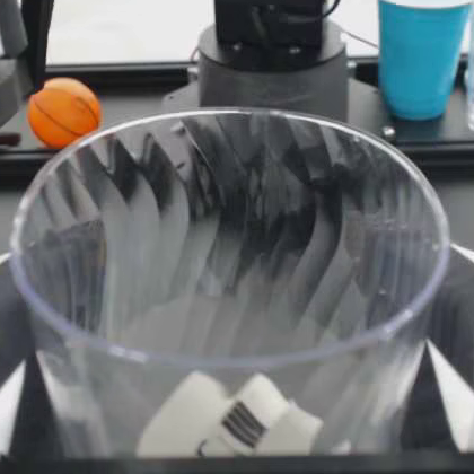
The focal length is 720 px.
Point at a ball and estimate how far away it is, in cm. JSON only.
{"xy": [63, 112], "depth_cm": 61.4}
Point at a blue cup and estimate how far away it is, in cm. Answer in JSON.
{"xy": [422, 22], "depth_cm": 60.1}
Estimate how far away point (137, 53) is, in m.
0.80
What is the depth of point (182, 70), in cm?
74.1
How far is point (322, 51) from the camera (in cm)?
56.3
